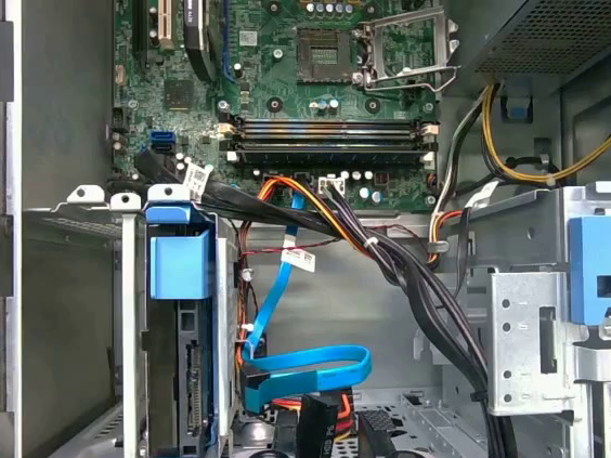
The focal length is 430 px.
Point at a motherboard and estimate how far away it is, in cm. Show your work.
Position in the image: (254, 89)
Edges: (113, 97), (435, 106)
Apparent span = sqrt((435 - 113)^2 + (106 - 97)^2) = 322 px
True span ≈ 24.2 cm
Distance = focal length * true span / apparent span = 430 * 24.2 / 322 = 32.3 cm
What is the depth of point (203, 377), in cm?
18.7
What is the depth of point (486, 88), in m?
0.323
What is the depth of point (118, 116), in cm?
31.2
